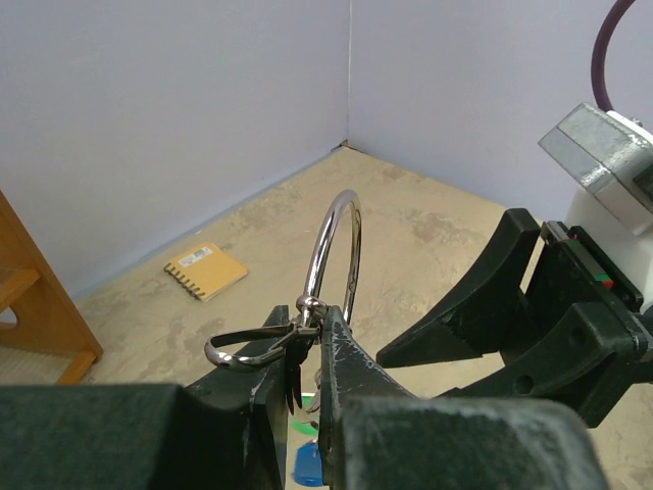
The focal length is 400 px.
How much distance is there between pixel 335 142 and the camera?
929 millimetres

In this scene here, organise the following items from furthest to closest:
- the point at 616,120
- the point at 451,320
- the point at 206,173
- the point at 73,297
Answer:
the point at 206,173 → the point at 73,297 → the point at 451,320 → the point at 616,120

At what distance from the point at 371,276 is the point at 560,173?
1.251 feet

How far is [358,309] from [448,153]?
426 millimetres

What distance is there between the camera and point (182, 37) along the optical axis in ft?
1.83

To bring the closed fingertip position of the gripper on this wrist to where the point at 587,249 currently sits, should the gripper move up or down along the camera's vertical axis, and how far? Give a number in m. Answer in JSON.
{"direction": "up", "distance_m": 0.024}

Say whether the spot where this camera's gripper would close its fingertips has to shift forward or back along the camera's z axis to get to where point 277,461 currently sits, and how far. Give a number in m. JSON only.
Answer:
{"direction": "back", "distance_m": 0.084}

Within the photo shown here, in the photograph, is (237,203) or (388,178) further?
(388,178)

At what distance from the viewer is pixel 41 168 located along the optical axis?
19.39 inches

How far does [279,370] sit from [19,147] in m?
0.54

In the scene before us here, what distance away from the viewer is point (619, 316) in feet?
0.48

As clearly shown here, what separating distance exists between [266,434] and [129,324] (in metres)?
0.55

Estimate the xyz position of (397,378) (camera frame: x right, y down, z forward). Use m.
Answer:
(0.077, 0.152, 0.465)

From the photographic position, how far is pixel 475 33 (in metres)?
0.66

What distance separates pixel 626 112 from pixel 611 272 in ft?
1.81

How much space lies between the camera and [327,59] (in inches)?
31.47

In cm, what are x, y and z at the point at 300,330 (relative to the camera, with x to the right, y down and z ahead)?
(-0.9, 2.4, 11.7)

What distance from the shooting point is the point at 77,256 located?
1.873 ft

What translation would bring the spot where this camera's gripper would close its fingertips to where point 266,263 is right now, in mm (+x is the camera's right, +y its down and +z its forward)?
(-92, -1, 467)

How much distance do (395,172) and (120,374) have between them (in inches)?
23.91

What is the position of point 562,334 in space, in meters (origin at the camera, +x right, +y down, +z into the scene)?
(0.093, 0.034, 0.158)

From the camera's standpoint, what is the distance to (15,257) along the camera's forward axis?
364mm

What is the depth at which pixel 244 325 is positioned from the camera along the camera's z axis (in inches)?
20.66

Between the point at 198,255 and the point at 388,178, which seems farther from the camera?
the point at 388,178

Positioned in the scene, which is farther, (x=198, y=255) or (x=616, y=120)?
(x=198, y=255)

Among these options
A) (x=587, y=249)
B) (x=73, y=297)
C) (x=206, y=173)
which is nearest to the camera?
(x=587, y=249)

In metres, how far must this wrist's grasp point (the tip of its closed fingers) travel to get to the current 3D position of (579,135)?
0.12
